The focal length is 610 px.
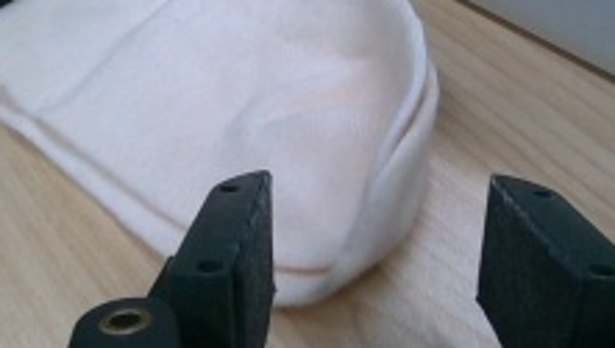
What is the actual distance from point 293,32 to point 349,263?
68 millimetres

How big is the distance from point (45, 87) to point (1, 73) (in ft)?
0.047

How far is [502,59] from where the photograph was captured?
6.37 inches

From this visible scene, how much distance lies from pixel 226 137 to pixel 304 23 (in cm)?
3.9

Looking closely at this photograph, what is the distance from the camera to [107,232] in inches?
5.58

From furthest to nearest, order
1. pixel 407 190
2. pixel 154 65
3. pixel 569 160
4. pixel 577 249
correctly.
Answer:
pixel 154 65 > pixel 569 160 > pixel 407 190 > pixel 577 249

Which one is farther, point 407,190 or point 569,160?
point 569,160

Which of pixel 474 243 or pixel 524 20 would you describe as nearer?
pixel 474 243

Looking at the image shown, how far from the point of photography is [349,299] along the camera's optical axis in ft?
0.406

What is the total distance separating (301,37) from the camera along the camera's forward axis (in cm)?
15.6

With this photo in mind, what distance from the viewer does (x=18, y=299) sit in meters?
0.136

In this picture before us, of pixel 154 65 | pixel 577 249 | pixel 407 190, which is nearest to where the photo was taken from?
pixel 577 249

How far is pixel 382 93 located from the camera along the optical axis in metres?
0.137

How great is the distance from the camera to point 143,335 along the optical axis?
2.59 inches

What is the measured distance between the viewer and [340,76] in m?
0.145

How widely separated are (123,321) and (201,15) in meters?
0.115

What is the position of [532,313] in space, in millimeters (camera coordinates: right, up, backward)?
(31, -19, -82)

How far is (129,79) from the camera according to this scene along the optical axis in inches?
6.27

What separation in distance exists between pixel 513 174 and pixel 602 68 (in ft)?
0.128

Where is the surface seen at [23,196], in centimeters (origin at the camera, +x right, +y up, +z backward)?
(-7.0, -0.6, -15.2)

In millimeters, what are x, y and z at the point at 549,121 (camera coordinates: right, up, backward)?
(60, 13, -148)
